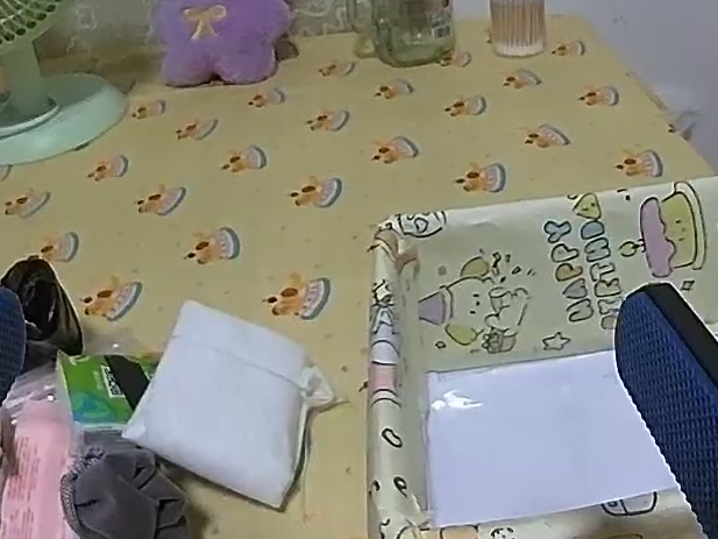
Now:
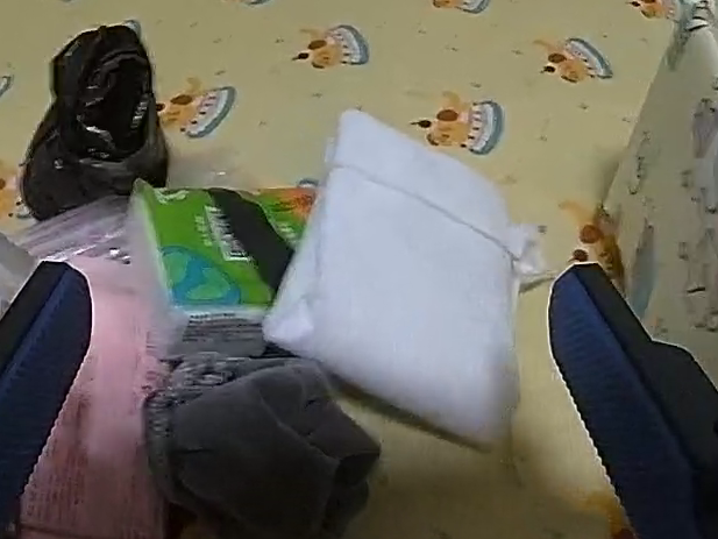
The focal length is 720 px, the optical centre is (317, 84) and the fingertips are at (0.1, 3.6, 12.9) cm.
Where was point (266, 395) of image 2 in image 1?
[114, 464]
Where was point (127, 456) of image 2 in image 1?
[59, 516]
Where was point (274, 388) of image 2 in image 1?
[117, 460]
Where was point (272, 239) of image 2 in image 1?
[142, 384]
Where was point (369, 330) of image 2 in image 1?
[187, 435]
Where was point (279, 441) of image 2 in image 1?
[123, 490]
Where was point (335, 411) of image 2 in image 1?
[157, 476]
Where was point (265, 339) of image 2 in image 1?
[124, 439]
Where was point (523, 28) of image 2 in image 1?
[362, 216]
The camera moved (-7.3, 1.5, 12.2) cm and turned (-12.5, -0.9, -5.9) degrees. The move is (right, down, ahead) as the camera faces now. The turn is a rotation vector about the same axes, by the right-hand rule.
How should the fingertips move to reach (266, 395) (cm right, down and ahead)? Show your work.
In image 1: (114, 464)
Lens distortion: too large to triangulate
Estimated depth: about 14.1 cm
Right of the camera: about -1.1 cm
Down from the camera: about 6.5 cm
Offset = (right, down, depth) - fingertips = (-1.1, 6.5, 14.1) - (0.1, 3.6, 12.9) = (-1.2, 2.9, 1.2) cm
Would closing now pinch that exact spot? no
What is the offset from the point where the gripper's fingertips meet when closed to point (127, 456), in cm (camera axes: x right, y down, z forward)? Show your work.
In image 1: (59, 516)
Lens distortion: too large to triangulate
Estimated depth: about 17.1 cm
Right of the camera: about -5.1 cm
Down from the camera: about 10.1 cm
Offset = (right, down, depth) - fingertips = (-5.1, 10.1, 17.1) - (0.1, 3.6, 12.9) = (-5.2, 6.5, 4.2) cm
Would closing now pinch that exact spot? no
